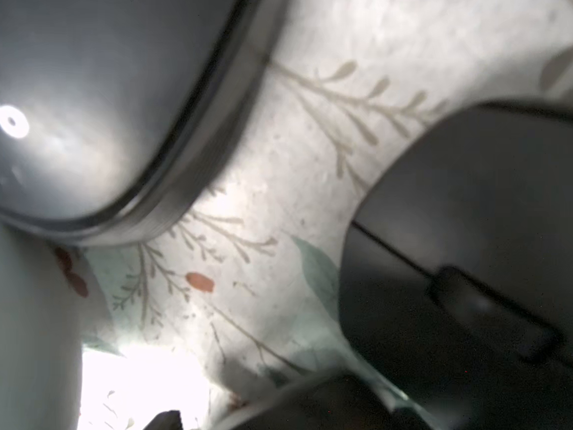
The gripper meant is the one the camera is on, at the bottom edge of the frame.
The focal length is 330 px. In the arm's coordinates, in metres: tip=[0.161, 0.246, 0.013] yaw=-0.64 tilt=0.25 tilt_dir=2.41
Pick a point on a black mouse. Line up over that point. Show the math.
Black mouse: pixel (561, 264)
Going straight down, the gripper lands at: (292, 429)
Gap right in the picture ≈ 0.040 m
Gap up in the picture ≈ 0.065 m
Picture right, in the arm's axes = (cos(yaw), sin(yaw)) = (cos(-0.64), sin(-0.64)) = (0.802, -0.597)
Picture up, in the arm's axes = (-sin(yaw), cos(yaw)) = (0.597, 0.802)
Move = gap right * picture right + gap up * picture up = 0.040 * (0.802, -0.597) + 0.065 * (0.597, 0.802) = (0.071, 0.028) m
New position = tip + move = (0.161, 0.246) + (0.071, 0.028) = (0.232, 0.274) m
Distance to move = sqrt(0.071^2 + 0.028^2) = 0.076 m
Lined up before the move (within 0.02 m)? 0.076 >= 0.02, so no
